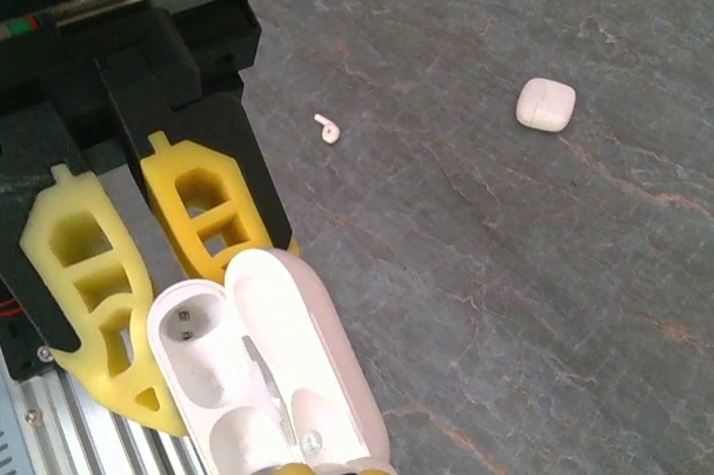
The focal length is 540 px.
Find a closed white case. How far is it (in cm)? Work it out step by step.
Pixel: (543, 102)
Edges: (519, 98), (572, 112)
Size in the image = √((572 - 519)² + (112 - 98)²) = 55 px
Actual size ≈ 4.5 cm
Distance = focal length × actual size / size in the image = 540 × 4.5 / 55 = 44.2 cm
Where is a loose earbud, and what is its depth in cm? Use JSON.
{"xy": [328, 128], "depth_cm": 47.4}
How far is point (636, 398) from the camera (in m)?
0.39
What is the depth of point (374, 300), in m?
0.43
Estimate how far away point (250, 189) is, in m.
0.13
